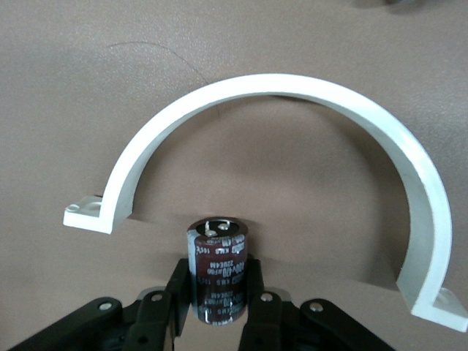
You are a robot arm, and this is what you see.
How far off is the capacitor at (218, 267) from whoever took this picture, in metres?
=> roughly 0.131 m
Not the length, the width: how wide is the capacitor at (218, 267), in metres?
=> roughly 0.027 m
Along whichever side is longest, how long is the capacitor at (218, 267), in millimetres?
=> roughly 53 mm
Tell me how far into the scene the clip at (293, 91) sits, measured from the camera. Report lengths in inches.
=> roughly 4.4 in
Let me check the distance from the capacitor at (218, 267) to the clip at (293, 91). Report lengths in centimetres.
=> roughly 8.4 cm
